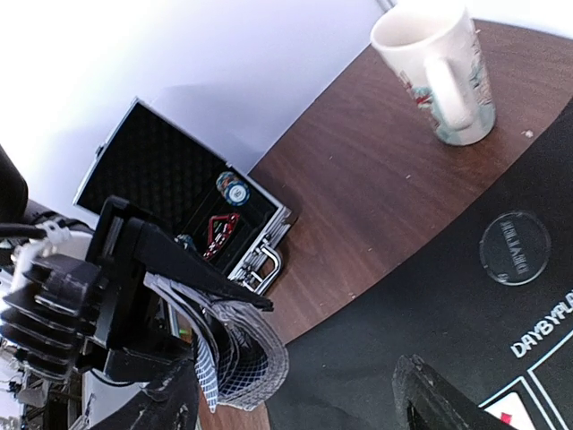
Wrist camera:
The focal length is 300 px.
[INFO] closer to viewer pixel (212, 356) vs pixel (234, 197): pixel (212, 356)
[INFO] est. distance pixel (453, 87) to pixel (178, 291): 0.212m
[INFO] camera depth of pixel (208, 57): 0.471m
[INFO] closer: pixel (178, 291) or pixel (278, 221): pixel (178, 291)
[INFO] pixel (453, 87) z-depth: 0.178m
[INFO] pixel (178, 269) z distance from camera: 0.141m
